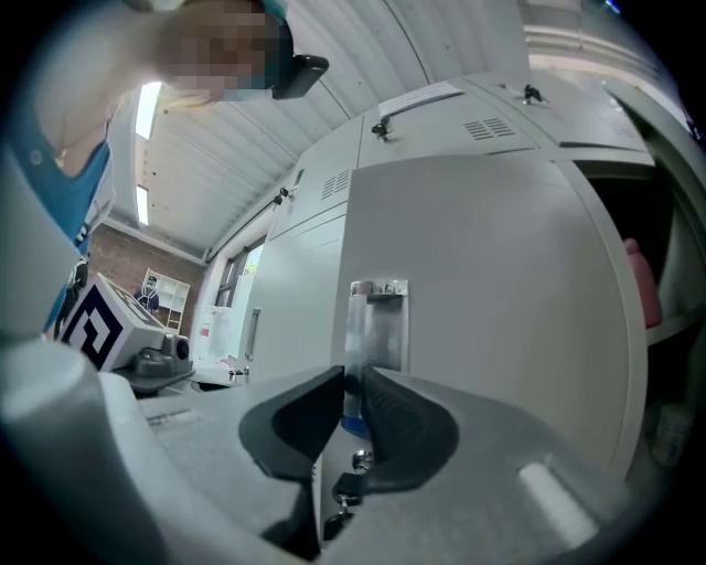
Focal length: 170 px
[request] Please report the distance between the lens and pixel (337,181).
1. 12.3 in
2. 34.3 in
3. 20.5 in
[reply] 1
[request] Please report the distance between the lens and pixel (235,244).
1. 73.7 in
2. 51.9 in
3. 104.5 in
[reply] 3
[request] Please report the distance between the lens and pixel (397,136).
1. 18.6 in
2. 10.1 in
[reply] 2
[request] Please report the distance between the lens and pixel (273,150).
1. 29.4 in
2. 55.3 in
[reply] 2
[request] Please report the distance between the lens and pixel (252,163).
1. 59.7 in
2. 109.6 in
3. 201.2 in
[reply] 1
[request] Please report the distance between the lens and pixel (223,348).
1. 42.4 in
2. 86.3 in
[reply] 1
